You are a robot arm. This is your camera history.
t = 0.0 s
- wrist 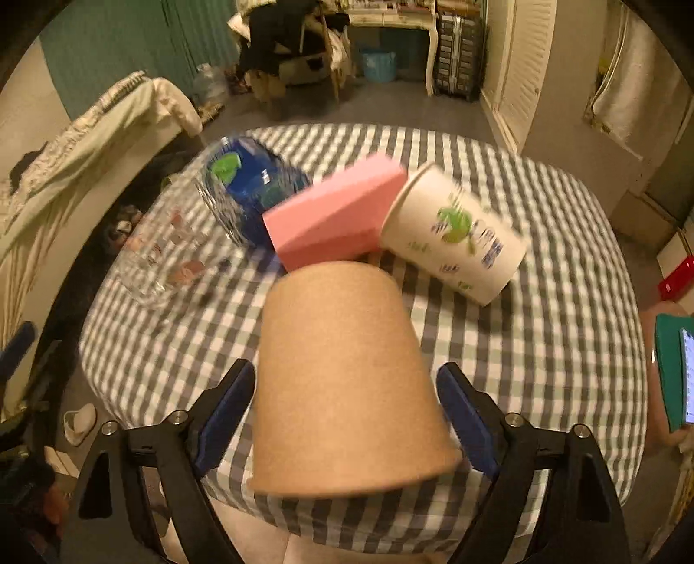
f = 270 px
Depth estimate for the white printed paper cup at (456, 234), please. 5 in
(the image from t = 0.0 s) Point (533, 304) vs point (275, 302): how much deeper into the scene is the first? 2 in
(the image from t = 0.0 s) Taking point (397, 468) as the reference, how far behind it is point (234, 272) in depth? 6 in
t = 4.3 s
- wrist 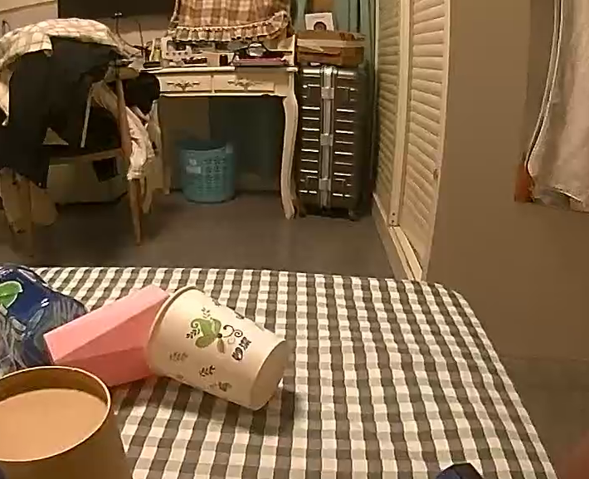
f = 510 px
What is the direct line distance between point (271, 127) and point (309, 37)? 20 in
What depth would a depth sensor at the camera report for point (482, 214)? 48 in
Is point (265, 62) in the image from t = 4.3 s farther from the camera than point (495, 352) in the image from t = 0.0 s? yes
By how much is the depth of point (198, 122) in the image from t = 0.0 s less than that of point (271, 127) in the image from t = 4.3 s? 59 in
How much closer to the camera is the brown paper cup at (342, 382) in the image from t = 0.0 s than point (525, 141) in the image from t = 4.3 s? 42 in
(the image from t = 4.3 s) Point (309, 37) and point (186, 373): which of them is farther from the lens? point (309, 37)
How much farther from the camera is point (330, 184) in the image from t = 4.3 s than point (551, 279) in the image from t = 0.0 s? 86 in
